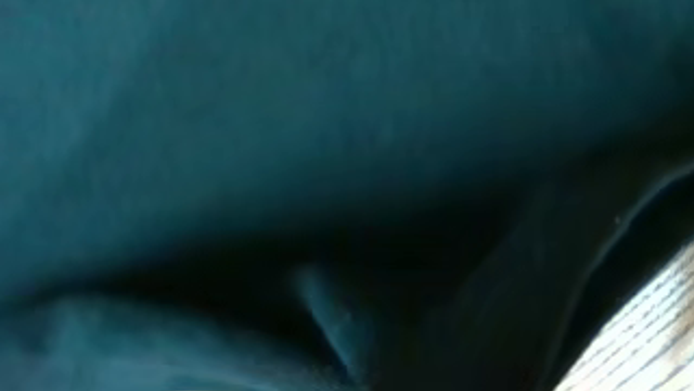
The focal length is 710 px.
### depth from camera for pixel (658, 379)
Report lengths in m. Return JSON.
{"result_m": 0.238}

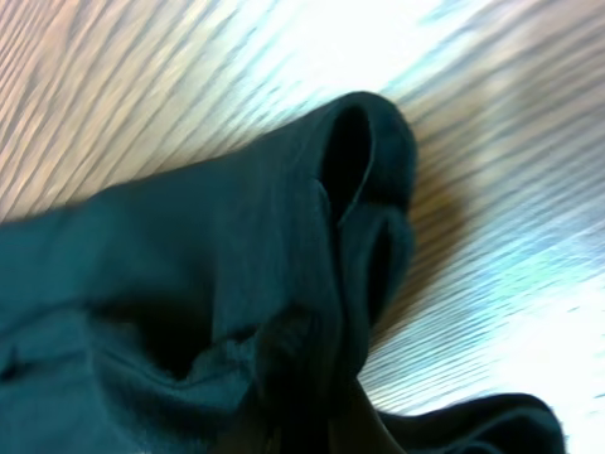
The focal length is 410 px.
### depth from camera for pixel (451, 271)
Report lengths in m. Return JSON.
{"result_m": 0.199}

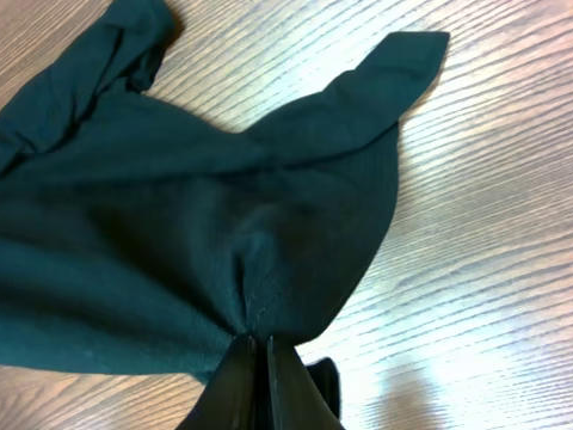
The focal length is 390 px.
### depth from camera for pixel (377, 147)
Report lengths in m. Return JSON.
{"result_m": 0.342}

